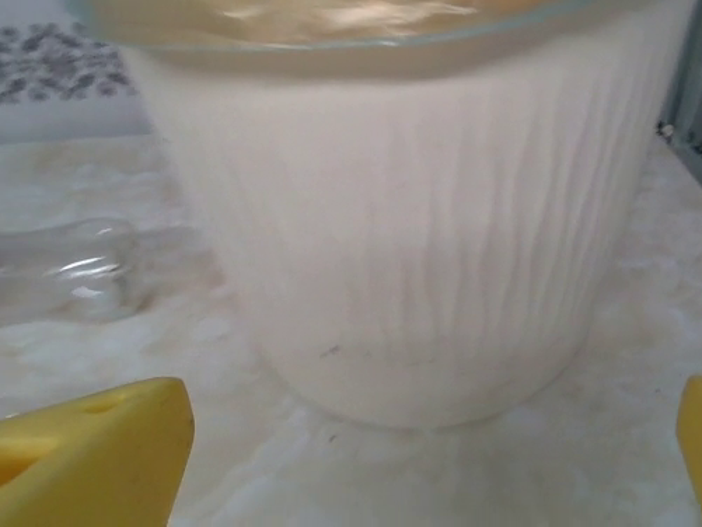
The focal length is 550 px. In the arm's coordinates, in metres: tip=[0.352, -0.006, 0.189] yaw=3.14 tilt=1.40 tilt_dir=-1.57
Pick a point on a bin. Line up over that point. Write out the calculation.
Bin: at (418, 205)
Going straight down, the gripper lands: below the picture
Offset right in the picture ≈ -0.005 m
Offset up in the picture ≈ 0.081 m
Picture right, in the arm's axes = (cos(yaw), sin(yaw)) = (cos(3.14), sin(3.14)) = (-1.000, 0.002)
Picture up, in the arm's axes = (-sin(yaw), cos(yaw)) = (-0.002, -1.000)
Move = offset right × picture right + offset up × picture up = -0.005 × (-1.000, 0.002) + 0.081 × (-0.002, -1.000) = (0.005, -0.081) m
Goal = tip + move = (0.352, -0.006) + (0.005, -0.081) = (0.357, -0.087) m
Length of the move = √(0.005² + (-0.081)²) = 0.081 m
Lined up to begin with (within 0.02 m)? 0.081 ≥ 0.02, so no
